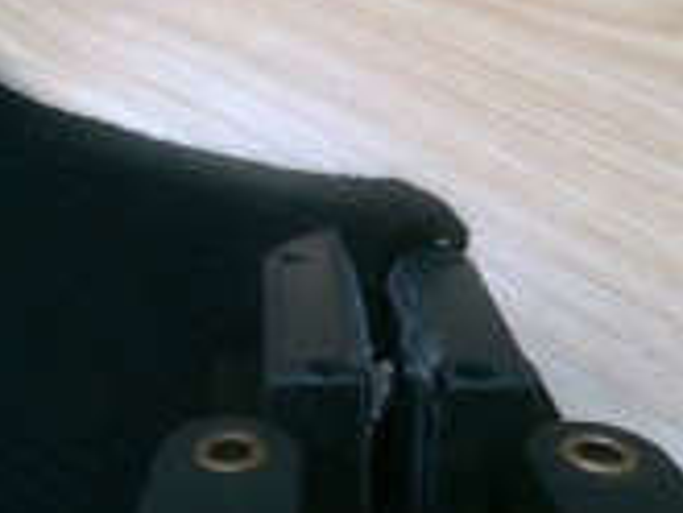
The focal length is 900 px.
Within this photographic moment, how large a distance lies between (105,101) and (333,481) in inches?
6.21

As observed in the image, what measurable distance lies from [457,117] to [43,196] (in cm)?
9.3

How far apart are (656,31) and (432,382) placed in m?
0.167

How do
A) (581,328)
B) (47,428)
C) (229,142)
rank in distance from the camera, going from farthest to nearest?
(229,142), (581,328), (47,428)

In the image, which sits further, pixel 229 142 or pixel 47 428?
pixel 229 142

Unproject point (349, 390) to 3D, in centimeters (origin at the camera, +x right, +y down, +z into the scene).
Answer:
(0.1, 1.1, 7.5)

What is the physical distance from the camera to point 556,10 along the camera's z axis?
0.223 m

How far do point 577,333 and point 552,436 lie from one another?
0.357 ft

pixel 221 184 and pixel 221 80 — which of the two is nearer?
pixel 221 184

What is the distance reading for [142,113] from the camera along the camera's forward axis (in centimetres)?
21.0

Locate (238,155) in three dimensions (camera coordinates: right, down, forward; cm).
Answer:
(-2.4, -2.3, 20.4)

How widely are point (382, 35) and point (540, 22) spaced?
1.48 inches

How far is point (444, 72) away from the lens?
0.702 ft

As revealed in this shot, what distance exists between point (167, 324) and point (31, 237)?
0.126 ft

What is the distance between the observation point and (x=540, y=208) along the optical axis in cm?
19.5

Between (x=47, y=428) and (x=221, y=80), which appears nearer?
(x=47, y=428)

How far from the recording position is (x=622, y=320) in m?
0.182

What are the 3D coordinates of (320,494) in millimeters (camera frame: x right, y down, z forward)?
(-2, 20, 76)

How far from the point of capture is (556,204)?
196mm

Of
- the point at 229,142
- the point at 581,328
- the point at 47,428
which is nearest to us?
the point at 47,428

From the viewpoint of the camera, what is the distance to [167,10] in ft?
0.742

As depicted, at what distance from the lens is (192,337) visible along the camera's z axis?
166 mm

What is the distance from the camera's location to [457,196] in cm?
19.7
